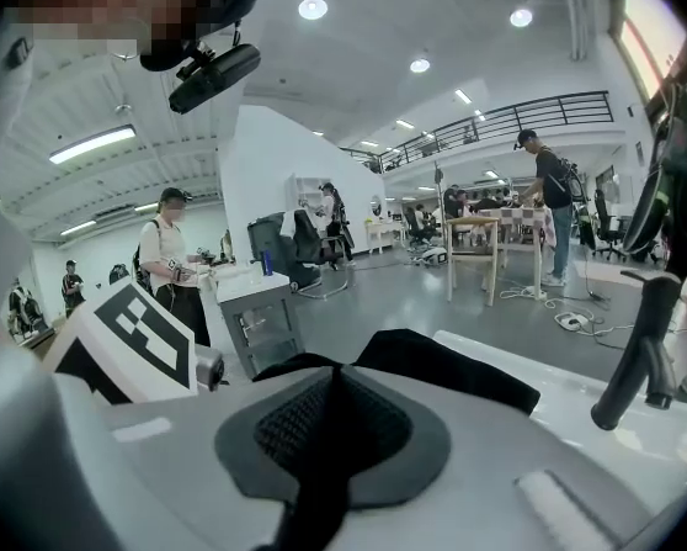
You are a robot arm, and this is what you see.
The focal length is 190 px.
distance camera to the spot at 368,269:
313 cm
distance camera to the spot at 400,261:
333 cm
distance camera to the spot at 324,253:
200 cm
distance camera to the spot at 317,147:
353 cm
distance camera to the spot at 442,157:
470 cm
